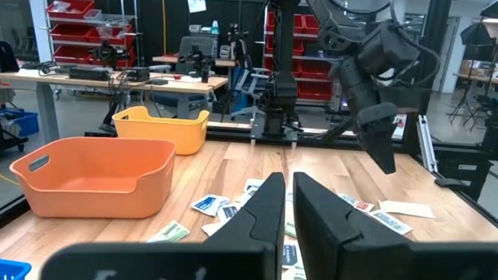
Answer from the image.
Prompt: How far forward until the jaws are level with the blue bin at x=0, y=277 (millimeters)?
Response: The axial distance from the jaws to the blue bin at x=0, y=277 is 99 millimeters.

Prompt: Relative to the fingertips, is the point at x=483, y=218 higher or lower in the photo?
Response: The point at x=483, y=218 is lower in the photo.

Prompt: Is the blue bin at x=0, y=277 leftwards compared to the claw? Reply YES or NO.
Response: YES

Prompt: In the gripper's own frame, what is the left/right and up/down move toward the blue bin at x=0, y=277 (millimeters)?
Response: To center the blue bin at x=0, y=277 on the tool axis, the gripper moves 244 millimeters to the left and 149 millimeters down.

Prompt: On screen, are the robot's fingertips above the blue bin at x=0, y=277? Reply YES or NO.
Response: YES.

